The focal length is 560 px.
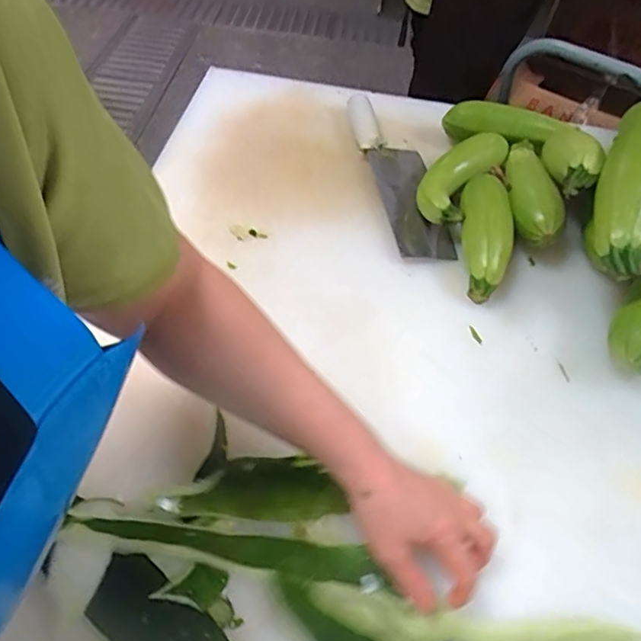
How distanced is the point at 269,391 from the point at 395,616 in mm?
186

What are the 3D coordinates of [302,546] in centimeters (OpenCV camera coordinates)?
(-1.4, 17.5, 43.7)

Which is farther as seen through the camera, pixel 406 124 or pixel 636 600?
pixel 406 124

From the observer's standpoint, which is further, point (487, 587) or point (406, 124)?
point (406, 124)

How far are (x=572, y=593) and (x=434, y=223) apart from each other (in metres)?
0.39

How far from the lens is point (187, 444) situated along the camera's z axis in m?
0.48

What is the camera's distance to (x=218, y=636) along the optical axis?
39.3 cm

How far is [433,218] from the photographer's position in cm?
64.0

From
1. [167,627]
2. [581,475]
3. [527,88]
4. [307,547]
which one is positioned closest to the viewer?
[167,627]

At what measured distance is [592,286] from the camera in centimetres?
61.2

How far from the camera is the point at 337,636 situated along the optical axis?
39.8 centimetres

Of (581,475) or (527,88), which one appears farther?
(527,88)

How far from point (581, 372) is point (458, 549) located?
25.0 cm

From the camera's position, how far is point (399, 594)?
1.349ft

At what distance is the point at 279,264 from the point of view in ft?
2.12

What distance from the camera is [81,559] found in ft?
1.35

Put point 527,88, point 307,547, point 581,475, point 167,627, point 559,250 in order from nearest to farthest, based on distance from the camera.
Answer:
point 167,627 → point 307,547 → point 581,475 → point 559,250 → point 527,88

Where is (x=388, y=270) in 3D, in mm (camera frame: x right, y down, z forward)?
(75, -55, 626)

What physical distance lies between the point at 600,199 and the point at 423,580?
469mm

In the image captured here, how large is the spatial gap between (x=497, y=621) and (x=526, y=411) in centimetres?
19.1

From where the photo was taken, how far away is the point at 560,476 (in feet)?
1.63

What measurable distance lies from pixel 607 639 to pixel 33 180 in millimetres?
470

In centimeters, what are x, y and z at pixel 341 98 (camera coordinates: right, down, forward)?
(3.1, -33.2, 84.5)
